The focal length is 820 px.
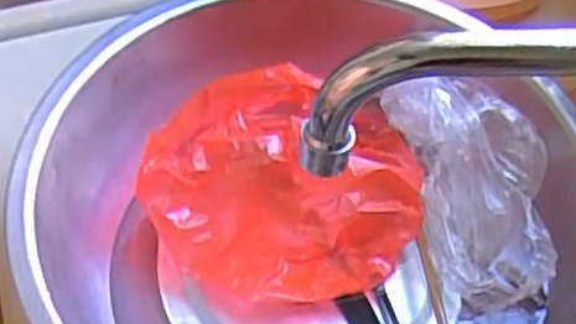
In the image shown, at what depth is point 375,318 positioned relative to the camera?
55.9 cm

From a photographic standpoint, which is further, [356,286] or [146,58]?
[146,58]

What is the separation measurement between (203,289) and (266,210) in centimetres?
7.1

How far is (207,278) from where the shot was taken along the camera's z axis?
576 mm

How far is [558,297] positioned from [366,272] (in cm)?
13.1

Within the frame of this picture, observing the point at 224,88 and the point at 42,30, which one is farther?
the point at 42,30

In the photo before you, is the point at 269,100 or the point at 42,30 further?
the point at 42,30

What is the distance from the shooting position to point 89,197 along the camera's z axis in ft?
1.941

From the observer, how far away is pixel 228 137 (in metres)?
0.572

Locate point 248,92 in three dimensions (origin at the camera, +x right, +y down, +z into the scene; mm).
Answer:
(-27, -49, 589)

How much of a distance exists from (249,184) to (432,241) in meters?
0.136

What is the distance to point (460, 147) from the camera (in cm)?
53.9

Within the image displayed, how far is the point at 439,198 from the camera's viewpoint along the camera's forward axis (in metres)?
0.578

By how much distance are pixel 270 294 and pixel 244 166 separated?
9.2 cm

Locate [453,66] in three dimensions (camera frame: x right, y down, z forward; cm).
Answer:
(6.4, -3.7, 31.4)

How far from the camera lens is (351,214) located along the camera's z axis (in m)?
0.561

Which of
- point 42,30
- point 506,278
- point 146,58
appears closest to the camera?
point 506,278

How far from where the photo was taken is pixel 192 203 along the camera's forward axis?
573mm

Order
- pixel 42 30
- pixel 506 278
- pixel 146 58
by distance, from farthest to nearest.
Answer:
pixel 42 30, pixel 146 58, pixel 506 278

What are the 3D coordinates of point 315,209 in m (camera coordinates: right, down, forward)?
(0.019, 0.033, 0.573)

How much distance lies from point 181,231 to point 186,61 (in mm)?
138

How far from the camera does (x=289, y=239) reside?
1.898 feet

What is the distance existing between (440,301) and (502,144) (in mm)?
117
